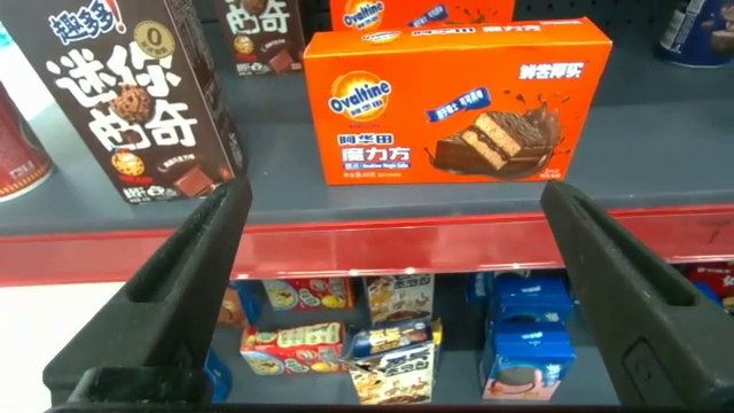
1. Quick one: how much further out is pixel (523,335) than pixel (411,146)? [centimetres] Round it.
Roughly 23 cm.
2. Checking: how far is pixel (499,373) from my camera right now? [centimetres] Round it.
That's 49 cm.
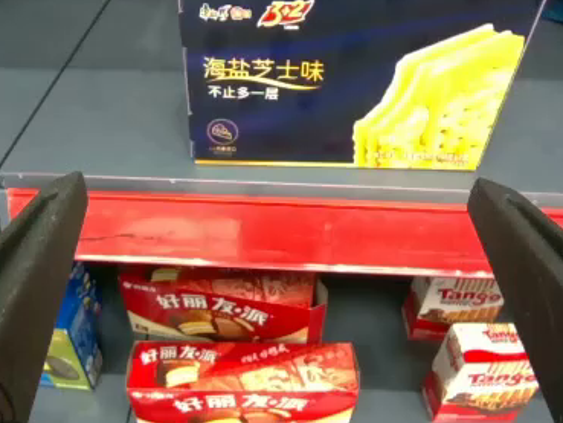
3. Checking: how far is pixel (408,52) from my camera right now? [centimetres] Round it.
That's 22 cm.
